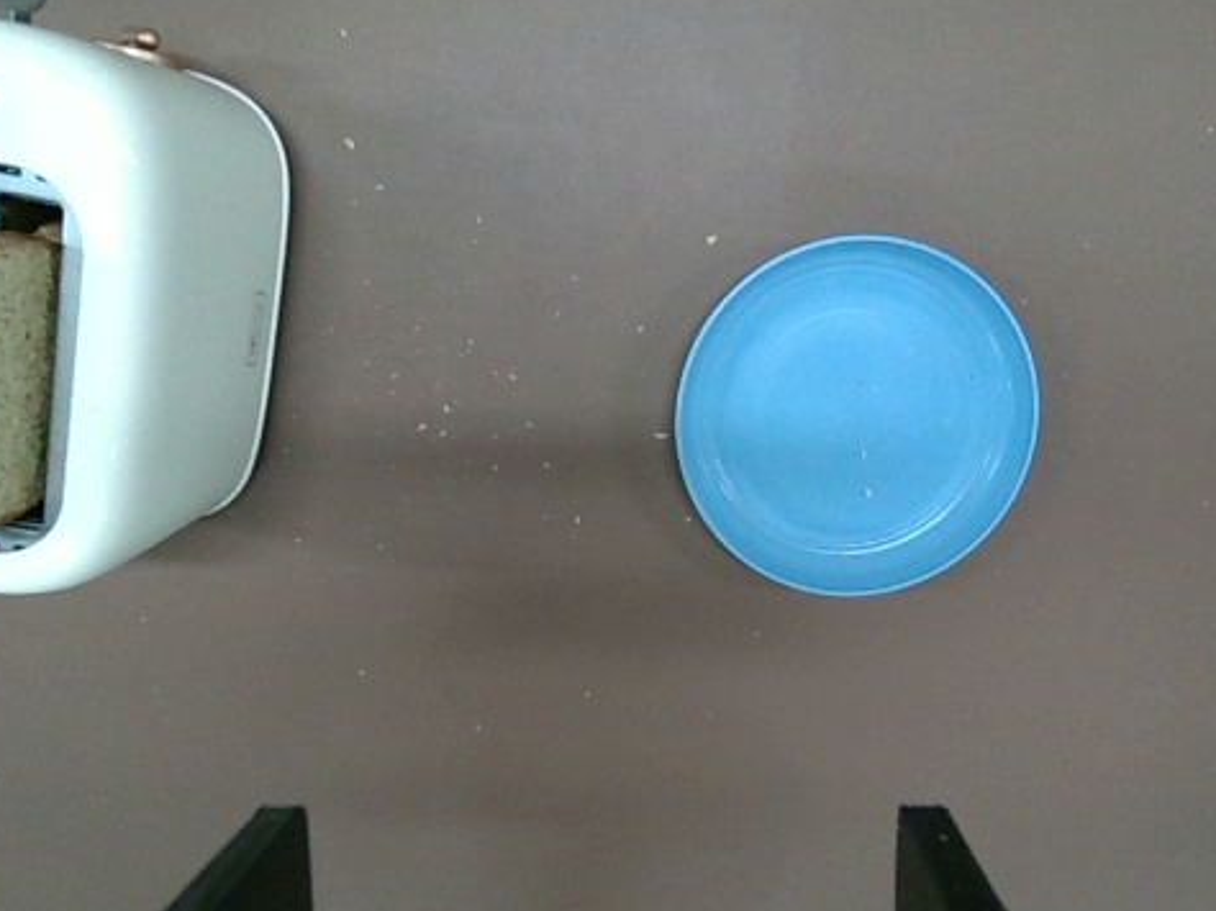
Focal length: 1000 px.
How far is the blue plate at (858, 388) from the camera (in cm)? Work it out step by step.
Real span ~ 19.8 cm
Edges: (678, 414), (1037, 414)
Span in pixels = 1037 - 678 = 359 px
Distance = focal length * real span / span in pixels = 1000 * 19.8 / 359 = 55.2 cm
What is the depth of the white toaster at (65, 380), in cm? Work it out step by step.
Real span ~ 21.2 cm
Edges: (65, 37), (65, 586)
Span in pixels = 586 - 37 = 549 px
Distance = focal length * real span / span in pixels = 1000 * 21.2 / 549 = 38.6 cm
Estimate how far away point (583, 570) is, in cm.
57.3
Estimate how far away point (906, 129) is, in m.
0.530
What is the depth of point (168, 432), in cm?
41.7
